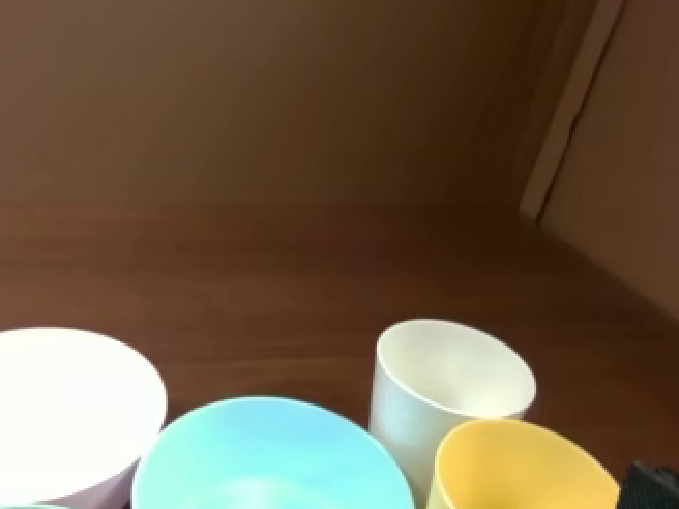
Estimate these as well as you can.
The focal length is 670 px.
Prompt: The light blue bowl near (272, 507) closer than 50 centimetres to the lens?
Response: yes

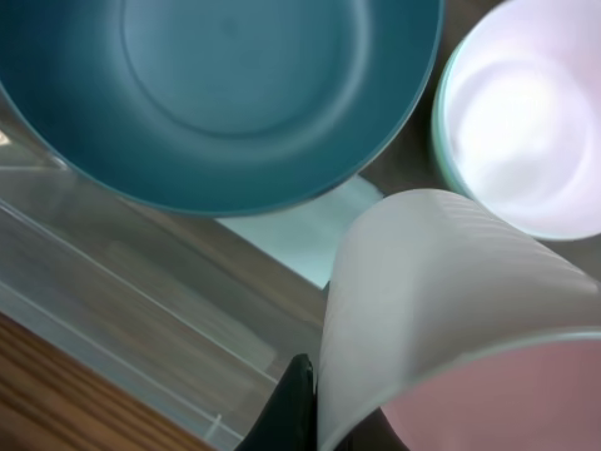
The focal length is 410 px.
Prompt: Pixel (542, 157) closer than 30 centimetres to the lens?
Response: yes

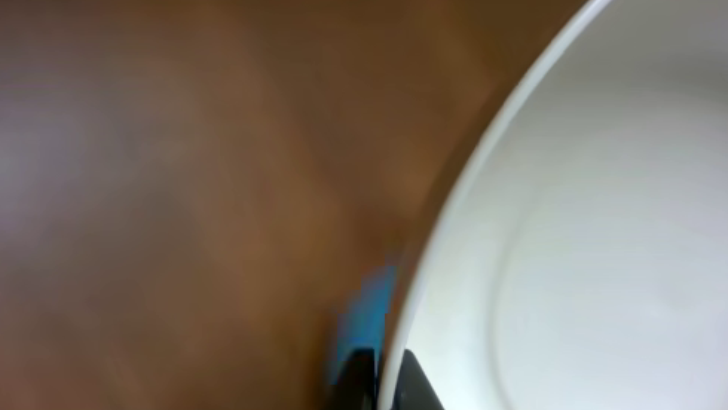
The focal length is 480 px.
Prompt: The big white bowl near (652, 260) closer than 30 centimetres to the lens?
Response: yes

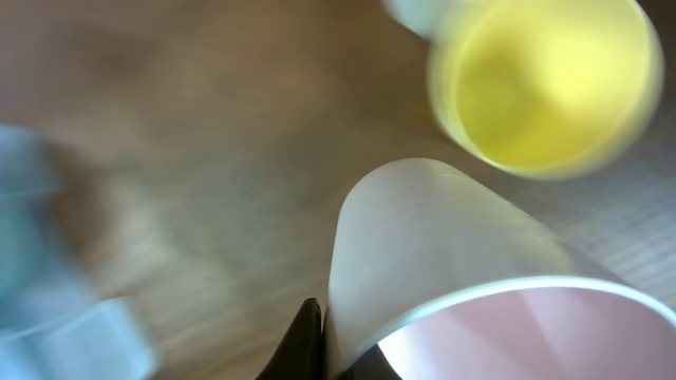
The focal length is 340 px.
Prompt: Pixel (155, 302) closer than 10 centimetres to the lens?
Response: no

